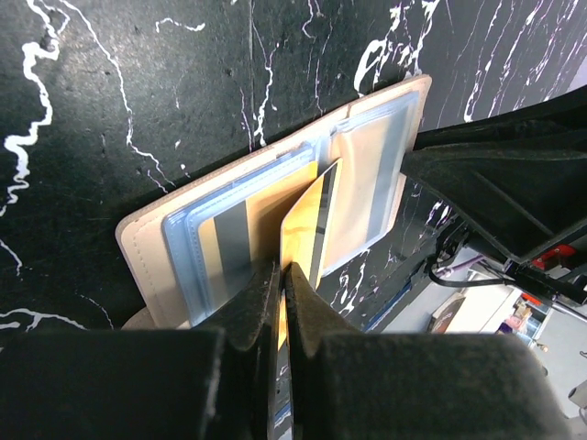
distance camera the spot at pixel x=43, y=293 The camera is 93 mm from the spot at pixel x=43, y=293.
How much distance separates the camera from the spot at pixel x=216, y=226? 120 mm or so.
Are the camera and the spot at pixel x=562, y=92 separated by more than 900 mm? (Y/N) N
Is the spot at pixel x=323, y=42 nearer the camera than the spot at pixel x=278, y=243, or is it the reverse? The spot at pixel x=323, y=42, by the look of it.
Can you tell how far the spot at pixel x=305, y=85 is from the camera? I'd say 125 mm.
